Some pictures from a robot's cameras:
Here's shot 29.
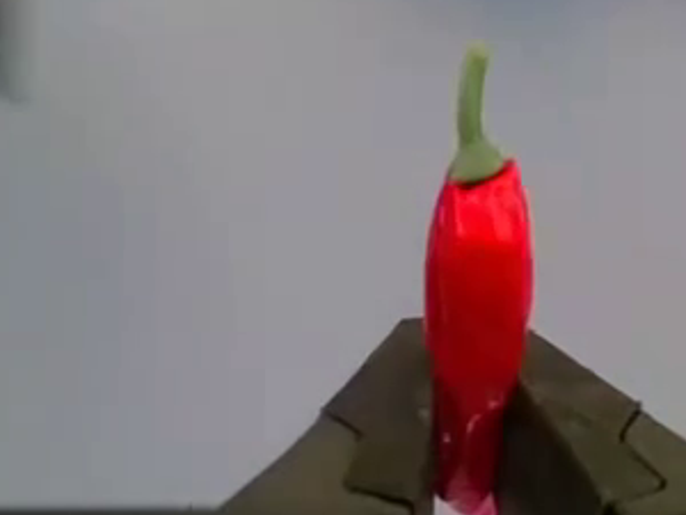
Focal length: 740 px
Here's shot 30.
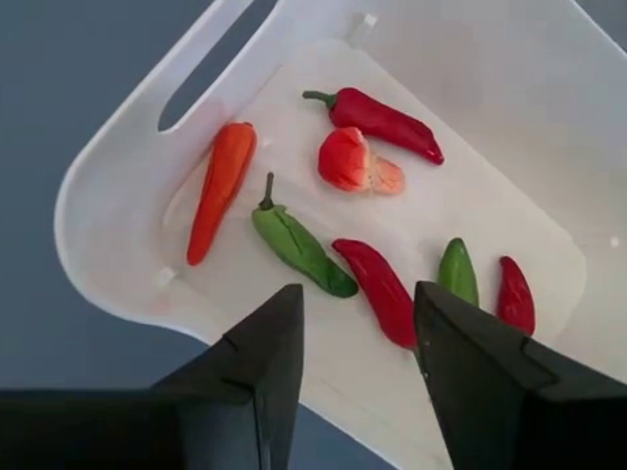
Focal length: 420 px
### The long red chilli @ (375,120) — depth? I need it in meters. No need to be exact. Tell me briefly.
Estimated at 0.18 metres.

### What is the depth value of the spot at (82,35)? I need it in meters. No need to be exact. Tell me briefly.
It's about 0.17 metres away.

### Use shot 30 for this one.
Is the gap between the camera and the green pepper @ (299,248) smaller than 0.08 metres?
No

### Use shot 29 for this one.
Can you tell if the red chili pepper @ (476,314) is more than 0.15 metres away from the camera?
No

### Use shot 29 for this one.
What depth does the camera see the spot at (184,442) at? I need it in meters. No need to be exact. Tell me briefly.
Somewhere near 0.26 metres.

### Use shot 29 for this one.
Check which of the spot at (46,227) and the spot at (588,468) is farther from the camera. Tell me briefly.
That would be the spot at (46,227).

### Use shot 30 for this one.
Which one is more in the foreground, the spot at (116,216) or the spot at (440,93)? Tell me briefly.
The spot at (116,216).

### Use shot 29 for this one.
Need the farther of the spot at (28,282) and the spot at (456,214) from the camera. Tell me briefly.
My answer is the spot at (28,282).

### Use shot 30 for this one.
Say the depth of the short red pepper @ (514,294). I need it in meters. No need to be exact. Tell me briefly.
Close to 0.19 metres.

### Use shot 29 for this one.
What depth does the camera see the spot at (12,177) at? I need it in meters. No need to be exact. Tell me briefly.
Its depth is about 0.30 metres.

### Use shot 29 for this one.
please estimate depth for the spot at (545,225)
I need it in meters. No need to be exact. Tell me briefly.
I'd say 0.32 metres.

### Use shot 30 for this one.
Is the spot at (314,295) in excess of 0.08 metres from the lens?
Yes

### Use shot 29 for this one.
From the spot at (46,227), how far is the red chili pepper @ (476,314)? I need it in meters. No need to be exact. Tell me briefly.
They're about 0.24 metres apart.

